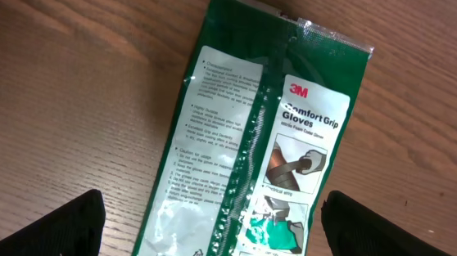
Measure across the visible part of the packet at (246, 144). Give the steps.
True size ≈ 13.5 cm
Opposite edges: (173, 120), (329, 172)
Apparent size = √((329 - 173)² + (172 - 120)²) = 164 px
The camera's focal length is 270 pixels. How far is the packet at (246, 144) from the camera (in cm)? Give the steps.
Distance from the camera = focal length × true size / apparent size = 270 × 13.5 / 164 = 22.2 cm
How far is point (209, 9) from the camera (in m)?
0.202
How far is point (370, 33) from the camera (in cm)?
23.4
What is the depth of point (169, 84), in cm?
20.7
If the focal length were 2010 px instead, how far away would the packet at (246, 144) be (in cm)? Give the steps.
Distance from the camera = focal length × true size / apparent size = 2010 × 13.5 / 164 = 165.5 cm
